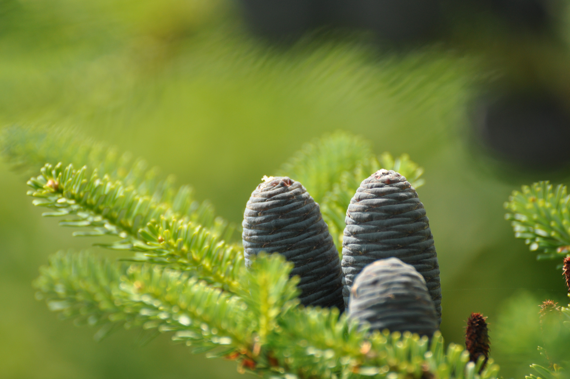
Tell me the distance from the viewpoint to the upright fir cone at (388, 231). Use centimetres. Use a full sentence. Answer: Along the camera's viewing axis, the upright fir cone at (388, 231) is 25.1 cm out.
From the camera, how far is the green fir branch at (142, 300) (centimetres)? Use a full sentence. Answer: Relative to the camera, the green fir branch at (142, 300) sits at a depth of 22.0 cm.
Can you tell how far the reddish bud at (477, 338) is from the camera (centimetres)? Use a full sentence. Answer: The distance between the camera and the reddish bud at (477, 338) comes out to 23.5 cm.
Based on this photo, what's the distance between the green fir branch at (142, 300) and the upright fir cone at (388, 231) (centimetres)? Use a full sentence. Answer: Measured in 3D, the distance from the green fir branch at (142, 300) to the upright fir cone at (388, 231) is 10.9 cm.
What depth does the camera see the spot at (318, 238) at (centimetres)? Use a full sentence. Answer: Measured from the camera, the spot at (318, 238) is 26.6 cm away.
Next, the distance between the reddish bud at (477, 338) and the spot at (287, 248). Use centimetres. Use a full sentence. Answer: A straight line from the reddish bud at (477, 338) to the spot at (287, 248) would be 9.0 cm long.
